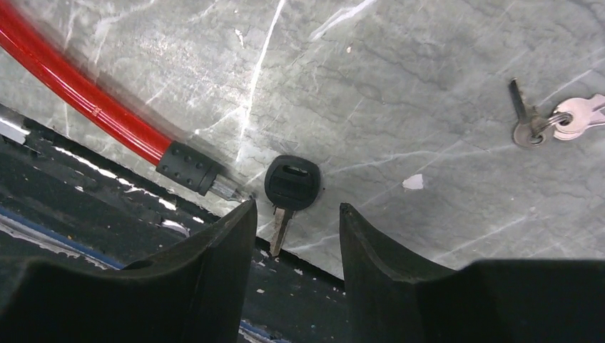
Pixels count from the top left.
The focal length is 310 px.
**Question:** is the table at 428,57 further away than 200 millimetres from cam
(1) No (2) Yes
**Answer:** (1) No

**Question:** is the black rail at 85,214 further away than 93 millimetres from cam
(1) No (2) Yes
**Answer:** (2) Yes

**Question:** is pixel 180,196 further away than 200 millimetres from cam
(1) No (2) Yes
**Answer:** (1) No

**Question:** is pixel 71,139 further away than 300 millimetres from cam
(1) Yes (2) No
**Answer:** (2) No

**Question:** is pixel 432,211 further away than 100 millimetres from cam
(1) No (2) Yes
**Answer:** (2) Yes

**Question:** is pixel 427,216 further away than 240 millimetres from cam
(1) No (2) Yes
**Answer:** (1) No

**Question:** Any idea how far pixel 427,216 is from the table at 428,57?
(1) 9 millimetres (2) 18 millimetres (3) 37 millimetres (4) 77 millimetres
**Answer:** (4) 77 millimetres

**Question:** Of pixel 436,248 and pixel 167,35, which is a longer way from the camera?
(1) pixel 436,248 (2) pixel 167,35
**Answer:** (1) pixel 436,248

